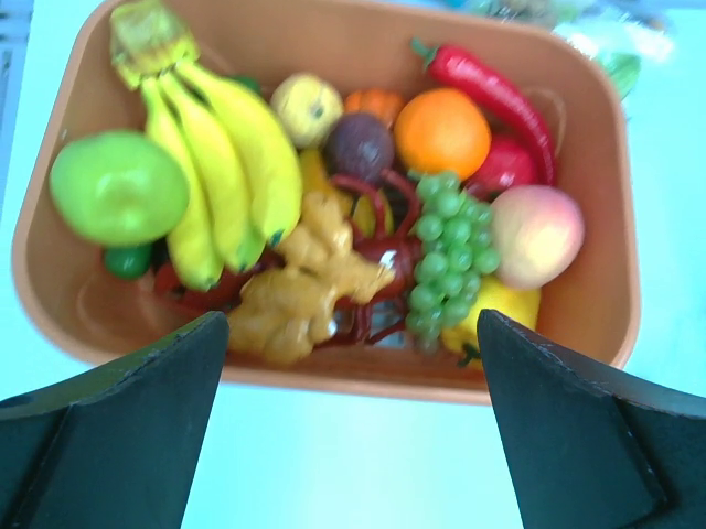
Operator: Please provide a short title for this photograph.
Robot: Assorted Produce in a Container
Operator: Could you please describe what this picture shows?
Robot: Two dark gripper fingers are positioned above a brownish-orange container holding bananas, green grapes, a red chili pepper and other fruit-like items, all resting on a pale surface.
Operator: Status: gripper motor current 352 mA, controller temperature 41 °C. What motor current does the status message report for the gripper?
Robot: 352 mA
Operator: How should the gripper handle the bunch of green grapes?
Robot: It should close gently around the bunch with light force, so that the individual grapes are not crushed or pulled off.
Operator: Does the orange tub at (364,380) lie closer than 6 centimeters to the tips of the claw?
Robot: nope
